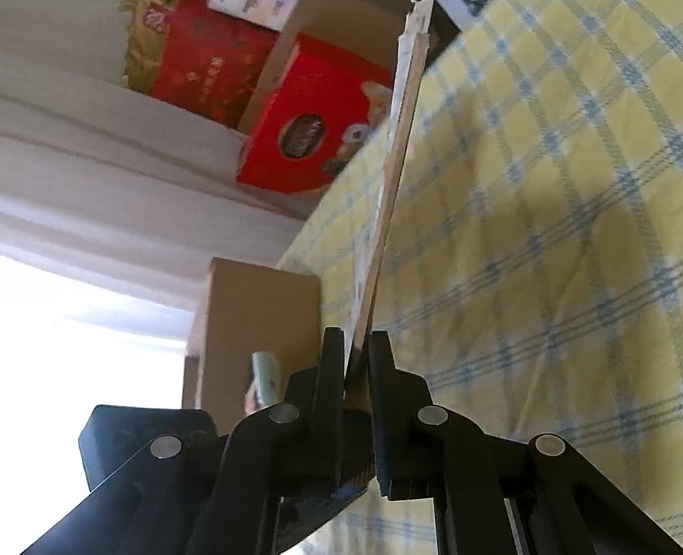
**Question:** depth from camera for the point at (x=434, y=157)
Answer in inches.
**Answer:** 10.3 inches

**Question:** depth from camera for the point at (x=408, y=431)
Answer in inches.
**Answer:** 3.0 inches

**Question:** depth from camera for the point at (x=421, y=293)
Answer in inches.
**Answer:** 9.9 inches

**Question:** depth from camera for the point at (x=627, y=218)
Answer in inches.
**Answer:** 5.0 inches

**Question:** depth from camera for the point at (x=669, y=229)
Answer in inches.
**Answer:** 4.3 inches

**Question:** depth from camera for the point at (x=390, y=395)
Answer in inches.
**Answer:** 3.5 inches

